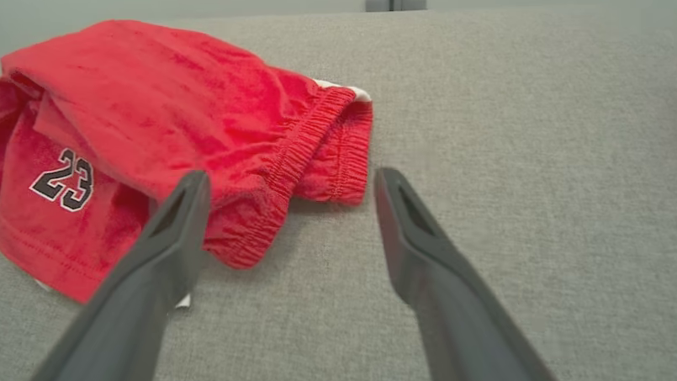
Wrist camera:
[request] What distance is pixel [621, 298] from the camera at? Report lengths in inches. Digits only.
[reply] 8.3
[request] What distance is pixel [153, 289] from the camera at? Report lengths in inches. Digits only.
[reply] 2.9
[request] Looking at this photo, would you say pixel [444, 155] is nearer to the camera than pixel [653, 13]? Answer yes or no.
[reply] Yes.
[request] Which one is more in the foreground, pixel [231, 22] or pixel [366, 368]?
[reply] pixel [366, 368]
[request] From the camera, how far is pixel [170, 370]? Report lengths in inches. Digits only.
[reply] 7.7
